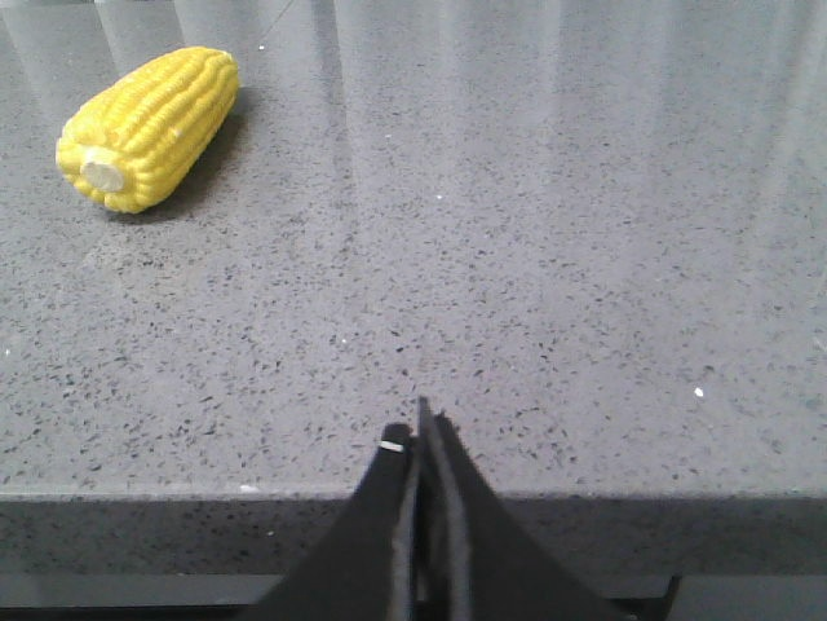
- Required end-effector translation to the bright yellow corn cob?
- Head 116mm to the left, 42mm up and 184mm forward.
